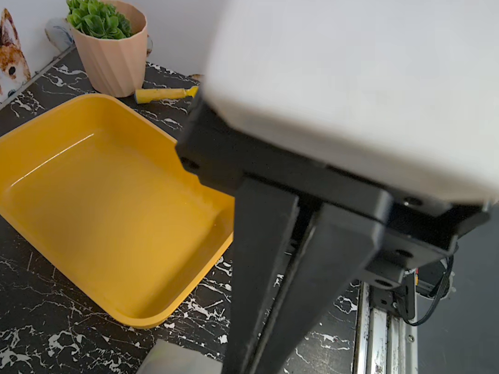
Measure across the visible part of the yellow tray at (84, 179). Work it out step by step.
True span ≈ 34.3 cm
Edges: (28, 122), (198, 282)
Span in pixels = √((198 − 28)² + (282 − 122)²) = 233 px
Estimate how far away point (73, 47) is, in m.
0.70
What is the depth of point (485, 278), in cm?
55.3
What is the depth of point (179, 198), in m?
0.52
